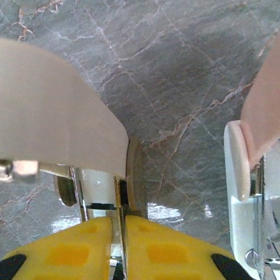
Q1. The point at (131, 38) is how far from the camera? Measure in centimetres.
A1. 9.0

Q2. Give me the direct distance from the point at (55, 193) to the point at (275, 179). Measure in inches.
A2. 3.4

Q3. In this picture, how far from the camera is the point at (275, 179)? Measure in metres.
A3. 0.077

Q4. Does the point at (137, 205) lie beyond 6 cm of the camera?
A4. Yes.

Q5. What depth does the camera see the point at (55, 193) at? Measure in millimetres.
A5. 113

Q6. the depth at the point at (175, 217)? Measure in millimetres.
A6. 108

